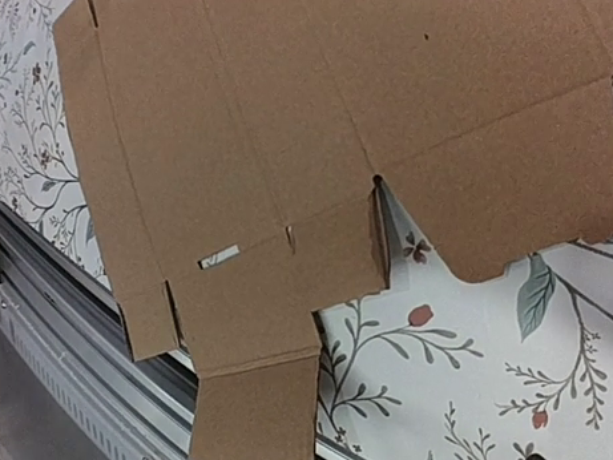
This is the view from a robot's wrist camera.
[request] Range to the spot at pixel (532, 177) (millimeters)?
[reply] 134 millimeters.
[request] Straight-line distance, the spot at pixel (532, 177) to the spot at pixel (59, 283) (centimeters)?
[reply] 35.3 centimeters.
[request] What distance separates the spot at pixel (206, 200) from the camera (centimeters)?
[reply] 21.8 centimeters.
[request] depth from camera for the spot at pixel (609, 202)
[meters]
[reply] 0.119 meters.
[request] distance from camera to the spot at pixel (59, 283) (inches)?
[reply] 13.4 inches.
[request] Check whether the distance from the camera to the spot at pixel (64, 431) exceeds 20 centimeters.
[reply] Yep.
